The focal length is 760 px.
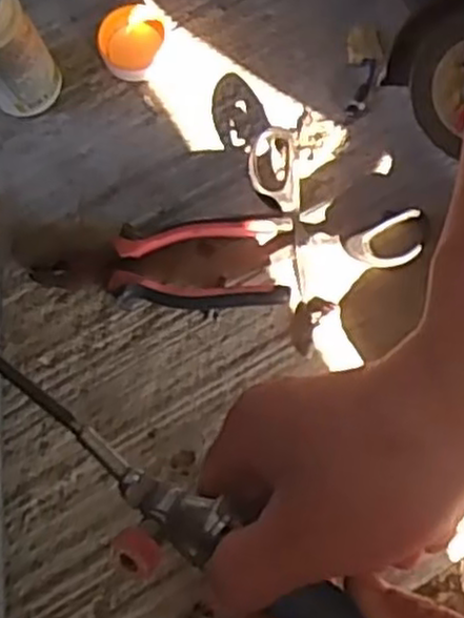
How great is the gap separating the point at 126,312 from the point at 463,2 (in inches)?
10.55

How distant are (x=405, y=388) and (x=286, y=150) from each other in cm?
26.7

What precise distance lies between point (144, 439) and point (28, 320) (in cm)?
10.5

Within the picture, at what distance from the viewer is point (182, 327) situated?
47.4 centimetres

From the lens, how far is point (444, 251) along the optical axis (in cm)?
24.4

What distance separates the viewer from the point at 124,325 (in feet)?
1.564

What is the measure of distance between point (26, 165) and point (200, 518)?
0.976 ft

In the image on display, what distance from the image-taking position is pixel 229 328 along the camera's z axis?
472 mm

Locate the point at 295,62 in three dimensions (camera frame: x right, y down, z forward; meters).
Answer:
(0.043, -0.169, 0.510)

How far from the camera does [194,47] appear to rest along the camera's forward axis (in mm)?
513

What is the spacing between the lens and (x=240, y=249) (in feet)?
1.573

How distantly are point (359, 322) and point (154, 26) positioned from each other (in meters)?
0.245

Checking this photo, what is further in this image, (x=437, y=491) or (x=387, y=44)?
(x=387, y=44)

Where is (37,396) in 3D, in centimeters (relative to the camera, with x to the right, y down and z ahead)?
(-8.1, 3.6, 32.0)

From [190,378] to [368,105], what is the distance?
0.699 feet

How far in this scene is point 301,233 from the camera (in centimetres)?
47.5

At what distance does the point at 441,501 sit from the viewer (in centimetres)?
24.4

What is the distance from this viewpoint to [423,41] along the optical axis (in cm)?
40.8

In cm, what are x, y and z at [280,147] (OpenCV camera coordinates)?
(3.2, -10.7, 49.5)

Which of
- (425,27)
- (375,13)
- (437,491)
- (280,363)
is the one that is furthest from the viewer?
(375,13)

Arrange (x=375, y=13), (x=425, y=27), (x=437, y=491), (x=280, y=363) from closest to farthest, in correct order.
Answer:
(x=437, y=491)
(x=425, y=27)
(x=280, y=363)
(x=375, y=13)

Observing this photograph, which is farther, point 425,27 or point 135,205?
point 135,205

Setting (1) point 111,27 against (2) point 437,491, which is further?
(1) point 111,27
